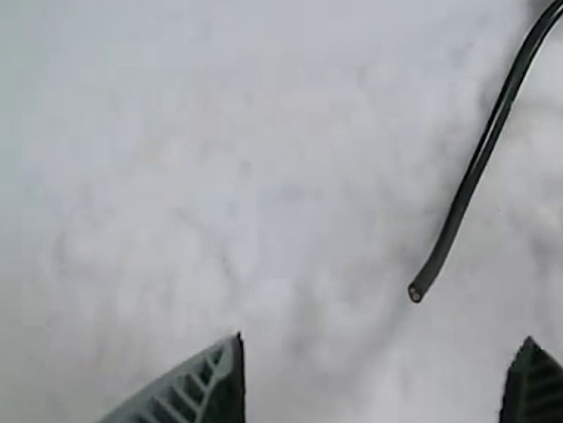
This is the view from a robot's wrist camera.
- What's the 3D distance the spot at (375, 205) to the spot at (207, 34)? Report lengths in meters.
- around 0.084 m
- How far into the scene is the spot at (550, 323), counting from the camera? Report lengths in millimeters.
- around 170 mm
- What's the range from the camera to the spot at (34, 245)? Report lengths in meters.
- around 0.204 m
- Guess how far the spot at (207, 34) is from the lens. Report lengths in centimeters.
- around 22.3 cm
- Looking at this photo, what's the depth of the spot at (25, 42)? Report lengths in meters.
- around 0.237 m
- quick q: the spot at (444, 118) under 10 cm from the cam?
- no
